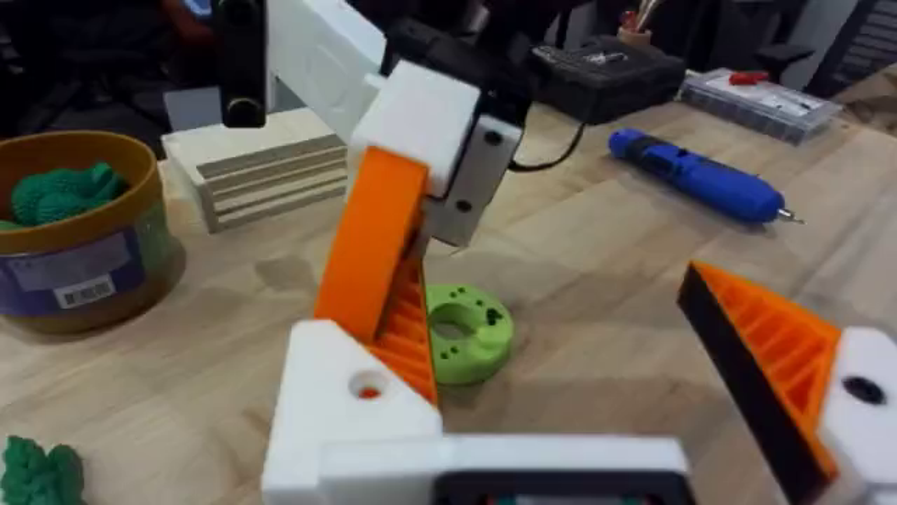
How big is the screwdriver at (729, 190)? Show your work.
Physical size: about 21.5 cm
Opposite edges: (608, 144), (795, 216)
Size in pixels = sqrt((795 - 608)^2 + (216 - 144)^2) = 200 px
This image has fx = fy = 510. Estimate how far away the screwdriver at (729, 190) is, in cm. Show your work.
Distance = focal length * physical size / size in pixels = 510 * 21.5 / 200 = 54.8 cm
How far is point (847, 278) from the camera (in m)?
0.484
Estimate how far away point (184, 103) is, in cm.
131.0
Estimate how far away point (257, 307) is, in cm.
39.8
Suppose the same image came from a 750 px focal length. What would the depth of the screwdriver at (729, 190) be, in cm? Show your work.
Distance = focal length * physical size / size in pixels = 750 * 21.5 / 200 = 80.6 cm
